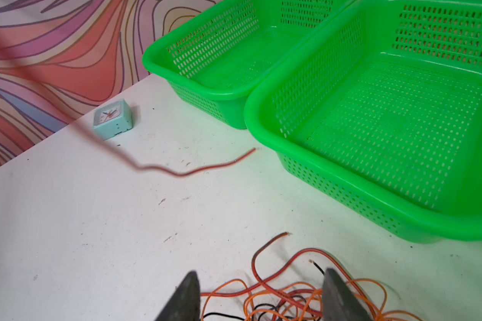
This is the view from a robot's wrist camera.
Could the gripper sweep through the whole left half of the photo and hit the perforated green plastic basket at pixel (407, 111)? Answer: no
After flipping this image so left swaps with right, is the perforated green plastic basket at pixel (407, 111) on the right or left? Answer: left
